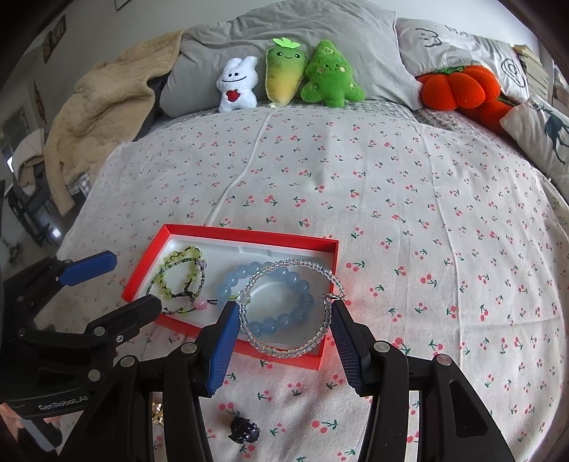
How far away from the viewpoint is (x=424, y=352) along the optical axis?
14.4cm

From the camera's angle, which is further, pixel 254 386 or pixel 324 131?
pixel 324 131

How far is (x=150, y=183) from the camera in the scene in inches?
13.99

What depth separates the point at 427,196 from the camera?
10.14 inches

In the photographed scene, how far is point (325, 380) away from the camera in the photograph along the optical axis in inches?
5.86

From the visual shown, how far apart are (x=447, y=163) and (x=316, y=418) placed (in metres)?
0.393

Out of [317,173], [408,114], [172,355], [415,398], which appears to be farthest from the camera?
[408,114]

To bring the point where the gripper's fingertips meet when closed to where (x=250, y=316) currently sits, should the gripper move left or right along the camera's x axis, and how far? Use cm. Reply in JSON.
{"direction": "left", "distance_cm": 2.7}

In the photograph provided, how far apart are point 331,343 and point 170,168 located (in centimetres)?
41.9

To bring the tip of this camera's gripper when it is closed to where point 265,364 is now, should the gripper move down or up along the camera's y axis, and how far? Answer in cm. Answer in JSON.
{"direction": "down", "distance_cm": 5.9}

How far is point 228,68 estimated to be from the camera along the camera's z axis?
444mm

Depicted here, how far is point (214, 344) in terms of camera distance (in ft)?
0.262

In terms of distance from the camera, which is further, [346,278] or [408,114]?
[408,114]

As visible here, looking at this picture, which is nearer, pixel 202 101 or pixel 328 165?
pixel 328 165

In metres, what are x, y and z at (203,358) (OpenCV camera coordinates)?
(-0.031, 0.041, 0.072)

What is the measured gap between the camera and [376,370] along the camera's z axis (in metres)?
0.068

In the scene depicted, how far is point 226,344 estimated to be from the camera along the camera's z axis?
88 mm

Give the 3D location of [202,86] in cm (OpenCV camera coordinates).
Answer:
(-26.7, -52.7, 52.4)

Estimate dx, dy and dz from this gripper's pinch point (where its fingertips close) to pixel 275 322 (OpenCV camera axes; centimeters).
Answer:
(-0.8, 1.5, 2.1)

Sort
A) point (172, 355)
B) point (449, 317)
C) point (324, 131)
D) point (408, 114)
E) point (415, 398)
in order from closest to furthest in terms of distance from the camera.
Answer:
point (172, 355)
point (415, 398)
point (449, 317)
point (324, 131)
point (408, 114)

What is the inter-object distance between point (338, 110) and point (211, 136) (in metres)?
0.263

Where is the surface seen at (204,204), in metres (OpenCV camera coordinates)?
(-0.115, -0.064, 0.290)

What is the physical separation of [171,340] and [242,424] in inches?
4.30

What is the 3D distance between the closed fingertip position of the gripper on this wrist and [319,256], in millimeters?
63

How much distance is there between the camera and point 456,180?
255 millimetres

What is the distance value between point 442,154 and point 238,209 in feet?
1.152

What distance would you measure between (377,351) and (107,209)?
52.2 centimetres
